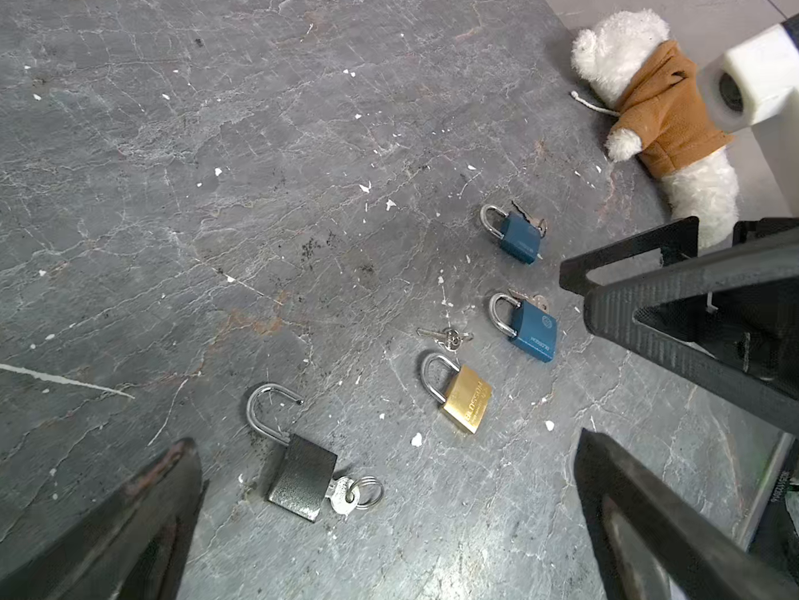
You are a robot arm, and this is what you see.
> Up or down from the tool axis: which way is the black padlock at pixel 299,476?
down
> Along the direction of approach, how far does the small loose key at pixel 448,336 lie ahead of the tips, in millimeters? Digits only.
168
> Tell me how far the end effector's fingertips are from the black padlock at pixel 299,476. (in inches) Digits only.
5.3
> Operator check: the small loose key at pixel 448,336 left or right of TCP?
right
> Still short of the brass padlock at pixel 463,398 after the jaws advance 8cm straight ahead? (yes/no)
yes
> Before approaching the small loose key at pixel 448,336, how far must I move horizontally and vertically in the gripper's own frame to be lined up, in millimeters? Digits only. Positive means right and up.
44, -99
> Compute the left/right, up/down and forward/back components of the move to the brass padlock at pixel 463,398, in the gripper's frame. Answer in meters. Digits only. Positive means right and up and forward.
0.050, -0.116, 0.128
